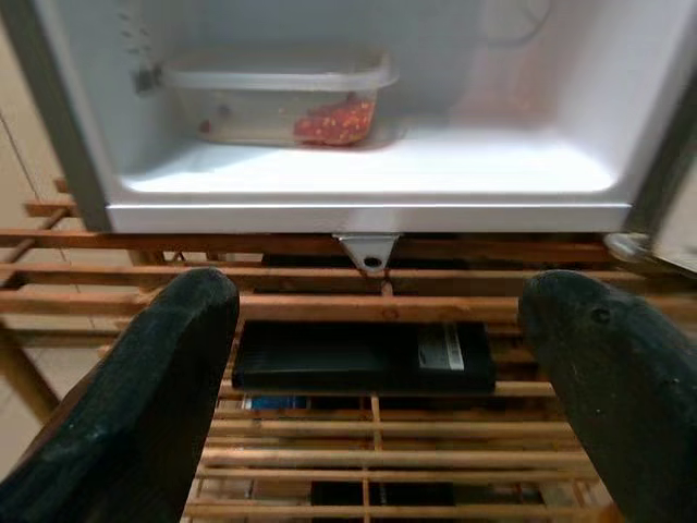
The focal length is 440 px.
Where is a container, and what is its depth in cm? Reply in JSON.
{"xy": [289, 95], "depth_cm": 34.6}
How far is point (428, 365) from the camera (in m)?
0.420
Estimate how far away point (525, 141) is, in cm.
38.2
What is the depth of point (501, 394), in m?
0.427
